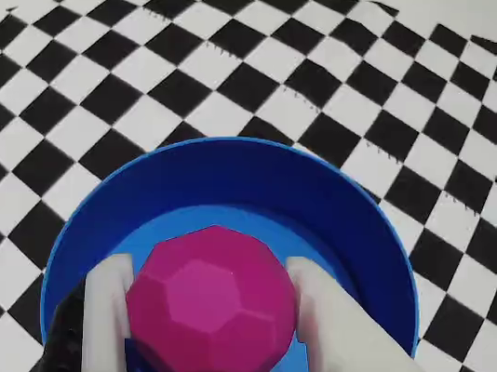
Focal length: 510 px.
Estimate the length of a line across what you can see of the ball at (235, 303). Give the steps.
True size ~ 3.7 cm
Edges: (132, 336), (293, 285)
Apparent size = sqrt((293 - 132)**2 + (336 - 285)**2) = 169 px
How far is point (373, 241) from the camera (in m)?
0.149
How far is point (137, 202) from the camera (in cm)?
16.1
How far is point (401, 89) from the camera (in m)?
0.216
